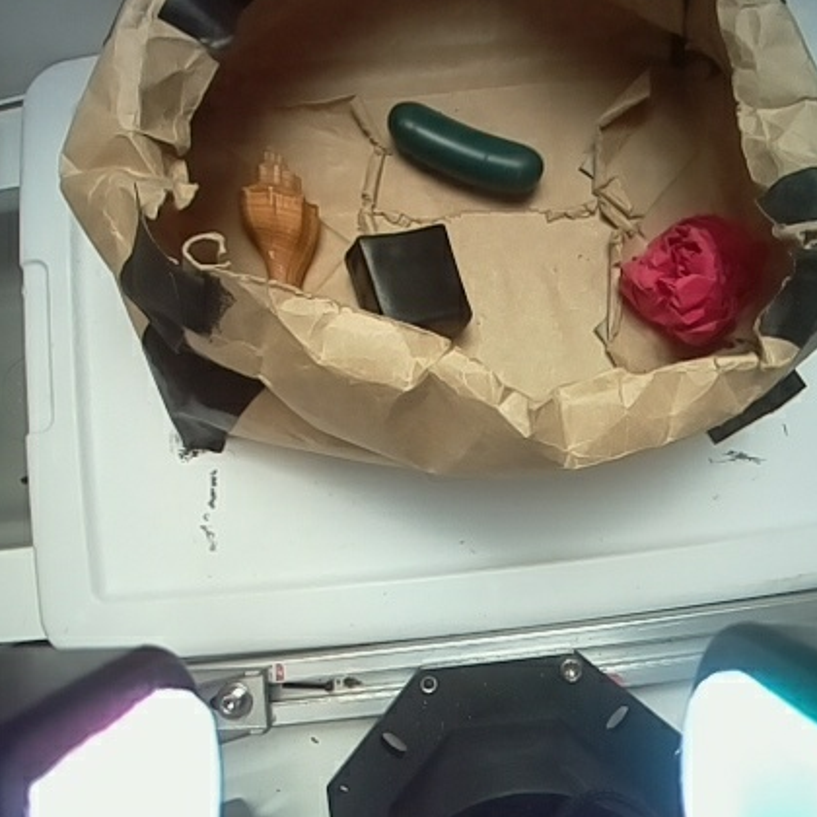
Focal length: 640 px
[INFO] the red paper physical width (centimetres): 5.1
